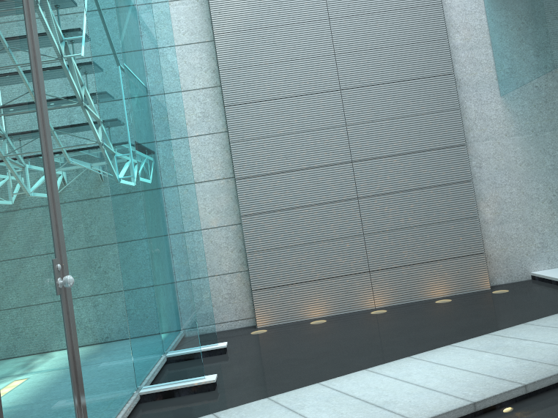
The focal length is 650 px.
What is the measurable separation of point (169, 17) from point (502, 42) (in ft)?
9.22

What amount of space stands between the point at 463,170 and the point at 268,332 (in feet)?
6.96

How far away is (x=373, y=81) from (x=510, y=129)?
4.34ft

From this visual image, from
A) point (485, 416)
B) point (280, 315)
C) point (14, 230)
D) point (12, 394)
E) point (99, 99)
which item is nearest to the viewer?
point (12, 394)

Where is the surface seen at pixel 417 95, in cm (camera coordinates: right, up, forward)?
(119, 97, 546)

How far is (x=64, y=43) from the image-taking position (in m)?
3.19

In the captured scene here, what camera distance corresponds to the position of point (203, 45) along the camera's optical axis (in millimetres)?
5615

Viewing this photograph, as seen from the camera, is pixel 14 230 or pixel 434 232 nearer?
pixel 14 230

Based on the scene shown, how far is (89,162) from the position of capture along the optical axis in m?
3.36

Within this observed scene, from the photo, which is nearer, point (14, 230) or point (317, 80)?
point (14, 230)

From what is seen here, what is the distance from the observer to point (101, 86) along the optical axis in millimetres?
3709

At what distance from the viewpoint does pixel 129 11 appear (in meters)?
3.72

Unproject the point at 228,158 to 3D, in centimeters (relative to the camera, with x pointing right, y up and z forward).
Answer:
(-43, 44, 561)

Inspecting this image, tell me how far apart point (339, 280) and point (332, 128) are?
1279 millimetres

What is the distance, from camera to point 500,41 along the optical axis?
5.45m

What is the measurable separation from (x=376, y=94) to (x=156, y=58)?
2329mm

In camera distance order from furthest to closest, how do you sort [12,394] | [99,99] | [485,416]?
[99,99]
[485,416]
[12,394]

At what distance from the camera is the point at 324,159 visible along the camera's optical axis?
545 centimetres

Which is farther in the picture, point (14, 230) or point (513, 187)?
point (513, 187)

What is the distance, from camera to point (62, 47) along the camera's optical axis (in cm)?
315

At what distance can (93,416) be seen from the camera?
2858 millimetres

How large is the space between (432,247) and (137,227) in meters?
2.73

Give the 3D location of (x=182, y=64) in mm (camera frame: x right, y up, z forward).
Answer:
(-837, 1261, 5611)
